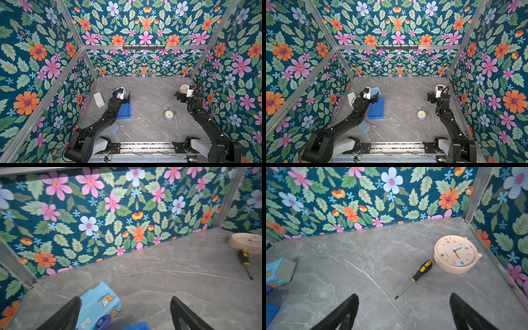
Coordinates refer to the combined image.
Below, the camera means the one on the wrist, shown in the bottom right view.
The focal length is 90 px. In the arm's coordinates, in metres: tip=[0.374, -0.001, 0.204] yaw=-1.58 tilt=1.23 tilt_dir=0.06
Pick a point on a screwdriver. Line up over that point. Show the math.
Screwdriver: pixel (420, 271)
Going straight down, the gripper lands at: (415, 321)
Offset right in the image ≈ 0.030 m
Offset up in the image ≈ 0.113 m
Image right, in the arm's axes = (cos(yaw), sin(yaw)) = (cos(-1.58), sin(-1.58)) = (-0.009, -1.000)
Image up, in the arm's axes = (-sin(yaw), cos(yaw)) = (1.000, -0.009)
Move = offset right × image right + offset up × image up = 0.030 × (-0.009, -1.000) + 0.113 × (1.000, -0.009) = (0.113, -0.031) m
New position = tip + move = (0.374, -0.001) + (0.113, -0.031) = (0.487, -0.032) m
Distance to move = √(0.113² + (-0.031)²) = 0.117 m
Lined up already (within 0.02 m)? 0.117 ≥ 0.02, so no
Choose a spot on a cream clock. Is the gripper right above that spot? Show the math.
Cream clock: pixel (455, 254)
Going straight down, the gripper lands at: (415, 321)
Offset right in the image ≈ 0.143 m
Offset up in the image ≈ 0.151 m
Image right, in the arm's axes = (cos(yaw), sin(yaw)) = (cos(-1.58), sin(-1.58)) = (-0.009, -1.000)
Image up, in the arm's axes = (-sin(yaw), cos(yaw)) = (1.000, -0.009)
Move = offset right × image right + offset up × image up = 0.143 × (-0.009, -1.000) + 0.151 × (1.000, -0.009) = (0.150, -0.144) m
New position = tip + move = (0.374, -0.001) + (0.150, -0.144) = (0.524, -0.145) m
Distance to move = √(0.150² + (-0.144)²) = 0.208 m
Lined up (within 0.02 m)? 0.208 ≥ 0.02, so no
